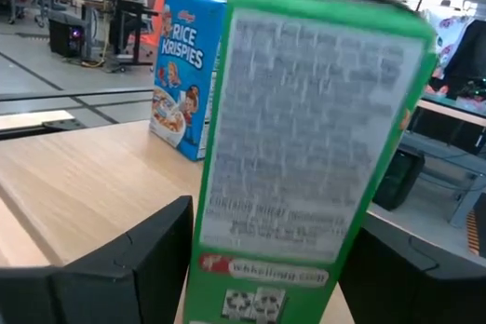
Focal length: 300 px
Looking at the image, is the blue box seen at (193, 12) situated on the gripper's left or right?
Left, I think.
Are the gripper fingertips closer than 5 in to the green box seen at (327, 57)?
yes
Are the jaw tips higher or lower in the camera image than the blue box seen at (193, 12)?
The jaw tips are lower in the camera image.
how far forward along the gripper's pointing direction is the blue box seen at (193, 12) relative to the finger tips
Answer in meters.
The blue box seen at (193, 12): 0.151 m.
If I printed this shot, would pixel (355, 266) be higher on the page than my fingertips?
No.
